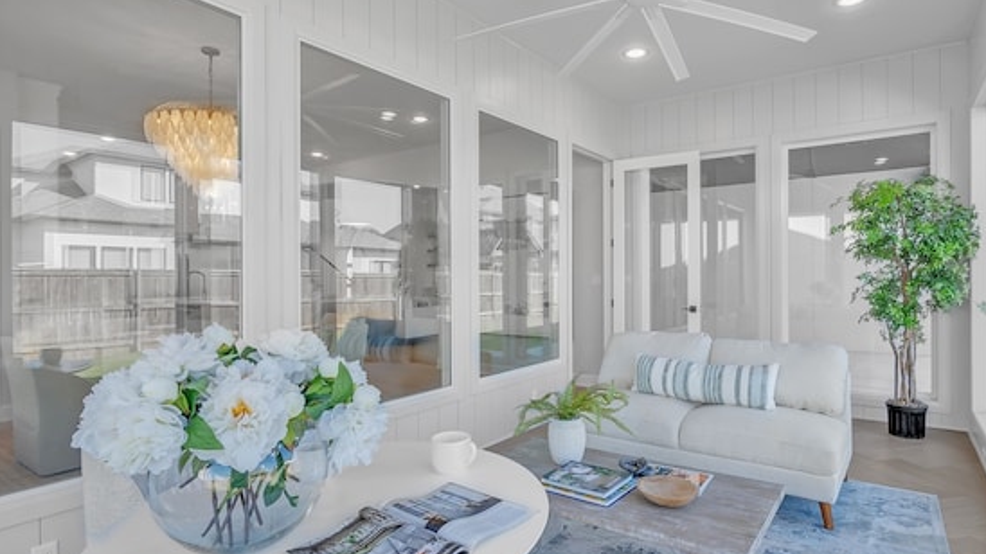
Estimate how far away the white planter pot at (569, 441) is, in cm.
237.1
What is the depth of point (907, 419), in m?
4.08
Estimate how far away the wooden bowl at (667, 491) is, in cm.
206.1
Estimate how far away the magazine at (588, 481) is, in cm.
219.5
